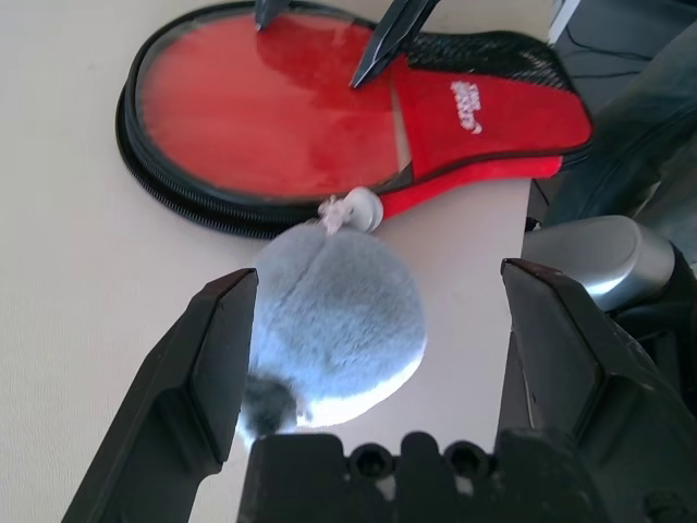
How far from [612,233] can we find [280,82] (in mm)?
307

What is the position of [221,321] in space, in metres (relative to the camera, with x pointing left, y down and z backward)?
(0.029, 0.013, -0.098)

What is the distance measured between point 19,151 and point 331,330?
0.210m

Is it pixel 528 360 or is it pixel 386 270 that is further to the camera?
pixel 386 270

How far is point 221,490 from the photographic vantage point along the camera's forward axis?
17.0cm

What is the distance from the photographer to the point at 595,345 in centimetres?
8.1

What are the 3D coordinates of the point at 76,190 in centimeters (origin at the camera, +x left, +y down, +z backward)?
(14.4, -3.9, -22.6)

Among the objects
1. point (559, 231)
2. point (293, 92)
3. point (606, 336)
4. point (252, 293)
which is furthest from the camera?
point (559, 231)

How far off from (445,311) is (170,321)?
0.136 m

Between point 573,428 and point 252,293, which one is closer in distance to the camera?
point 573,428

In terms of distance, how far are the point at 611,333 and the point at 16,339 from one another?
22.3 cm

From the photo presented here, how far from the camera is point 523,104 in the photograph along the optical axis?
0.270 meters

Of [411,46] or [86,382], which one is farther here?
[411,46]

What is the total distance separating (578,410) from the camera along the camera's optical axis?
0.082 meters

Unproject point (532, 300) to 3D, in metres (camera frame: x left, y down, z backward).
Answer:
(-0.045, 0.009, -0.104)

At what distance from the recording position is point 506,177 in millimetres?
258

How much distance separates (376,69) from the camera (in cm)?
26.8

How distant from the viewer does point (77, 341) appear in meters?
0.191

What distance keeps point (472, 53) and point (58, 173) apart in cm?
26.5

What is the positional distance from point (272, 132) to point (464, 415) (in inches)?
7.32

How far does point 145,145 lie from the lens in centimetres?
23.3

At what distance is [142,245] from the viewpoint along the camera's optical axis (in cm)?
21.7

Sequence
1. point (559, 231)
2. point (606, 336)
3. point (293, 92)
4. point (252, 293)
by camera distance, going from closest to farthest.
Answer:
1. point (606, 336)
2. point (252, 293)
3. point (293, 92)
4. point (559, 231)
